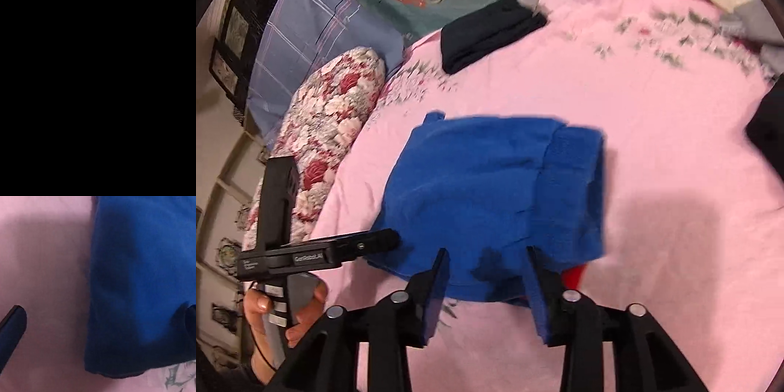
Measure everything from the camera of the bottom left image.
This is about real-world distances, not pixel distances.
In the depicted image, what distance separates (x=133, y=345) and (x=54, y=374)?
61 mm

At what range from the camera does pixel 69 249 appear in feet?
0.497

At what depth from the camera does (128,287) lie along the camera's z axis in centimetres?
11.0

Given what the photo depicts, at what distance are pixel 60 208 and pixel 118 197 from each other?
6.2cm

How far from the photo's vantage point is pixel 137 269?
10.8 cm

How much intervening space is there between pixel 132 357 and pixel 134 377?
0.139ft

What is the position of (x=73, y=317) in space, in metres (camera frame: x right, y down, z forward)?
(-0.018, 0.018, 0.144)

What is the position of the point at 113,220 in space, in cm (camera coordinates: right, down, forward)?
(1.0, -4.5, 11.3)

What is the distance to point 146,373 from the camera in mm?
141

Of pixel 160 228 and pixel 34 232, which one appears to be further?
pixel 34 232

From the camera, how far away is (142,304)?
0.360 ft

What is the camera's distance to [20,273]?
0.452ft

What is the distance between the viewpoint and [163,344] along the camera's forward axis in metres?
0.108

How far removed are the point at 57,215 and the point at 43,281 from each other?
0.058 metres

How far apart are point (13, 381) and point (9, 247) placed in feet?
0.327

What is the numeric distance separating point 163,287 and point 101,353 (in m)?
0.053

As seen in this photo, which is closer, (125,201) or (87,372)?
(125,201)

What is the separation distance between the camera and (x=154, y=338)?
0.107m

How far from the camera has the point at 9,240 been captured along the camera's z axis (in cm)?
13.8

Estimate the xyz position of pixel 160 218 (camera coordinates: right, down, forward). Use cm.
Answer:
(3.9, -4.6, 10.9)
